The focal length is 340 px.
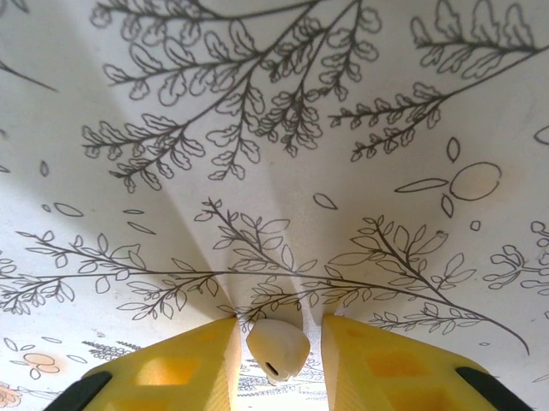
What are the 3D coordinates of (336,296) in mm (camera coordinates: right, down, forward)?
(15, 23, 84)

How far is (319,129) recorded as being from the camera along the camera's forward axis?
55mm

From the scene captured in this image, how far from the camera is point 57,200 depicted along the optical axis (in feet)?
0.21

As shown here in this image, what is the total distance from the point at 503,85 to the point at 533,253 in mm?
44

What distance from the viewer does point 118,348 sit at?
100mm

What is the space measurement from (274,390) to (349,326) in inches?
2.23

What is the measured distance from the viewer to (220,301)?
85mm

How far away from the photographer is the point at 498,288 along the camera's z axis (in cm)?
8.2

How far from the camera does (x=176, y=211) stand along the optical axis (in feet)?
0.22

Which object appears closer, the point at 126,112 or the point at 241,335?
the point at 126,112

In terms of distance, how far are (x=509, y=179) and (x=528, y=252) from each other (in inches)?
0.94

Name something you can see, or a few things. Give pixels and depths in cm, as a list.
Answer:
- earbud [276,348]: 8.5 cm
- table [258,129]: 5.5 cm

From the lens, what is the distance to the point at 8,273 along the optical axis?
0.255 feet

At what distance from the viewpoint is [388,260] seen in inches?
2.96

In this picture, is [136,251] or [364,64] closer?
[364,64]

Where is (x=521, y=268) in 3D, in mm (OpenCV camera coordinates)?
(57, 15, 77)

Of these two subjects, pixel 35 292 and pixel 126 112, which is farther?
pixel 35 292

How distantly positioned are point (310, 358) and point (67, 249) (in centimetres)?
7.6
